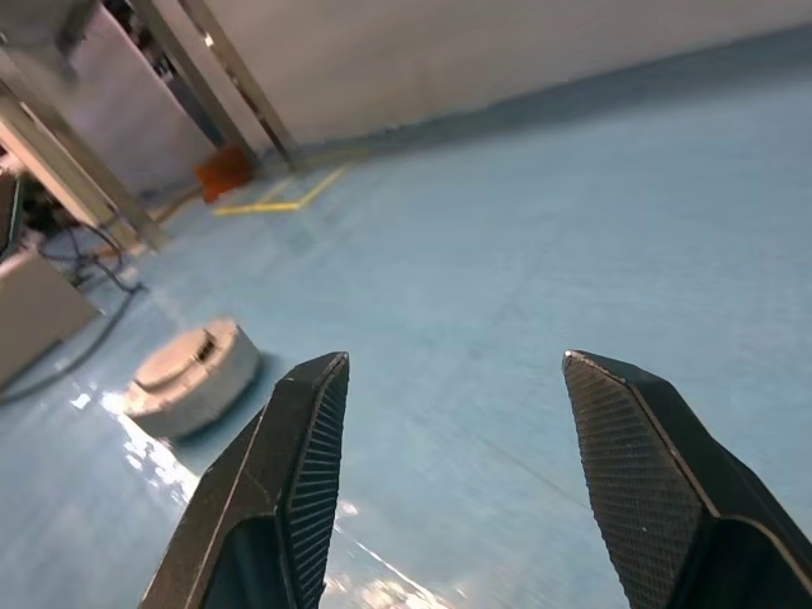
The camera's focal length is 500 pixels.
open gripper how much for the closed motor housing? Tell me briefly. 3.5 in
